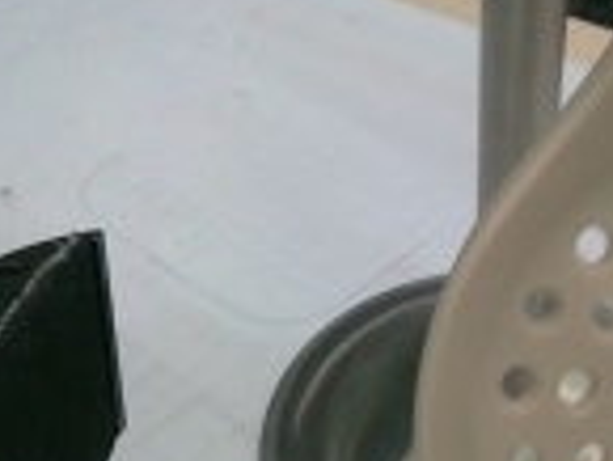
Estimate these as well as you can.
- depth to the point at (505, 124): 19.8 cm
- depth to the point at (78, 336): 9.1 cm
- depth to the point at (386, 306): 32.1 cm
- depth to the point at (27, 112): 45.9 cm
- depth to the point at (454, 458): 12.9 cm
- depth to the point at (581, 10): 170.6 cm
